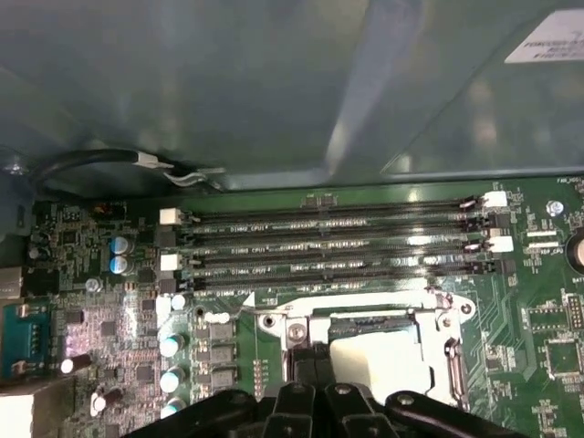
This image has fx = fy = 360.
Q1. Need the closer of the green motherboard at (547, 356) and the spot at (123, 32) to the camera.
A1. the spot at (123, 32)

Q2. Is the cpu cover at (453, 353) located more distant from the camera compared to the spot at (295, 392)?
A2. yes

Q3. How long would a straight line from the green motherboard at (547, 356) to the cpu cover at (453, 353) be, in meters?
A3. about 0.049m

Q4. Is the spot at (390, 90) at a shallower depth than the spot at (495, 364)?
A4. yes

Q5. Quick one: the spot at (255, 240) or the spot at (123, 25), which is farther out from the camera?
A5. the spot at (255, 240)

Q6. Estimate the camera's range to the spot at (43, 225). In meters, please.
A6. about 0.174m

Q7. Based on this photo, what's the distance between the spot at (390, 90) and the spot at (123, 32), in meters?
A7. about 0.063m

